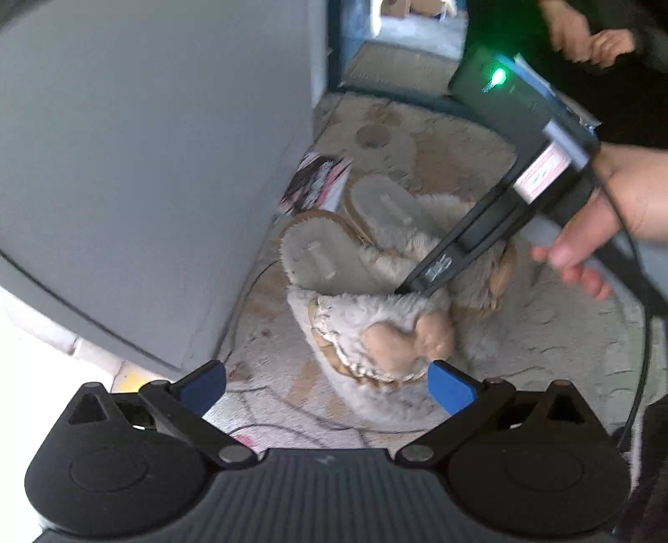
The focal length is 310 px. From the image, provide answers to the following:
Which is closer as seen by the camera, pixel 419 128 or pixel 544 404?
pixel 544 404

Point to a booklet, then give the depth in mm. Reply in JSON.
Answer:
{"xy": [315, 183], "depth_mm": 518}

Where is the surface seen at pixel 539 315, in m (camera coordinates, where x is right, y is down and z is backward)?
(0.331, 0.044, -0.409)

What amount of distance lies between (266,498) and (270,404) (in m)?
0.340

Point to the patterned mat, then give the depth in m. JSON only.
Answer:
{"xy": [418, 146], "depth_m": 0.579}

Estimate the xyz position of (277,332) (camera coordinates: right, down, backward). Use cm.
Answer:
(-6.7, 5.9, -40.0)

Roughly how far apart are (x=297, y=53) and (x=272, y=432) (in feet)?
1.716

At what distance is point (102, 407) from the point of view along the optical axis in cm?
6.7

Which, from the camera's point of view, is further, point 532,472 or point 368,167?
point 368,167

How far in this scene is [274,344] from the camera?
0.394 m

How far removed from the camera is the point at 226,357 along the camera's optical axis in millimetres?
387

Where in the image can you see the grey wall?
(146, 146)

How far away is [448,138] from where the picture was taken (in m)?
0.598

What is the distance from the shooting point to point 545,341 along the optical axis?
38.9cm

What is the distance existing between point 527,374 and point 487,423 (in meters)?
0.391

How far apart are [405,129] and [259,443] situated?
0.647m

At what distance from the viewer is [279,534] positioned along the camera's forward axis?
0.121ft

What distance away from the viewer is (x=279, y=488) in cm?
4.8

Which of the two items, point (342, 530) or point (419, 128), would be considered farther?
point (419, 128)

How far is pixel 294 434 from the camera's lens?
1.145 ft
